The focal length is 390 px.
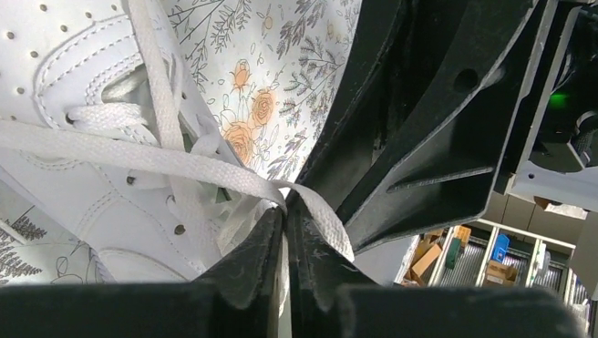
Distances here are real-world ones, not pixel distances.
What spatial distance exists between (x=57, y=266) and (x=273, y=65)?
0.204 metres

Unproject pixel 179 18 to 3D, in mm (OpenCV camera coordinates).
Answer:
(-69, -87, 225)

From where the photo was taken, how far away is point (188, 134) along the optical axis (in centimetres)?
14.8

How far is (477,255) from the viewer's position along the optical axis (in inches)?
176.50

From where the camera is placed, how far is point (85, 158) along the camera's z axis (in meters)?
0.119

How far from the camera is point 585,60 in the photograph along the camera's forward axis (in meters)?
0.195

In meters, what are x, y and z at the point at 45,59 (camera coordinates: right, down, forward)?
(-0.074, -0.032, 0.112)

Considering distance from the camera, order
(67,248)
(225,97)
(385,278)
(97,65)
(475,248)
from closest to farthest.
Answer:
(97,65) < (67,248) < (225,97) < (385,278) < (475,248)

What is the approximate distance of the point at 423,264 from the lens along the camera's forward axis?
3857 millimetres

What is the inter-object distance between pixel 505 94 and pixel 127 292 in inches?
5.84

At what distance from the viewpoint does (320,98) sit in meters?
0.391

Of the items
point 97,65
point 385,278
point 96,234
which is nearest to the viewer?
point 97,65

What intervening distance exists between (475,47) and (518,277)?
4703 millimetres

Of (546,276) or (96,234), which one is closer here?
(96,234)

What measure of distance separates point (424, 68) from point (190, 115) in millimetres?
93

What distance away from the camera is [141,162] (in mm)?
124

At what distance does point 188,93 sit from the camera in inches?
6.10

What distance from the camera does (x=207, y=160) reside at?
0.432 ft

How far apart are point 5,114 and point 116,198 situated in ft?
0.135

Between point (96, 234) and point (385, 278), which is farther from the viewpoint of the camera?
point (385, 278)

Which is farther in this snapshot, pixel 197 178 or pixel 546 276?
pixel 546 276

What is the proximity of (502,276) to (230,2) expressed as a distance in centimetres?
462.2

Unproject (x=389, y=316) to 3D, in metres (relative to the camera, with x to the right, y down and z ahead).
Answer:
(0.007, 0.012, 0.031)
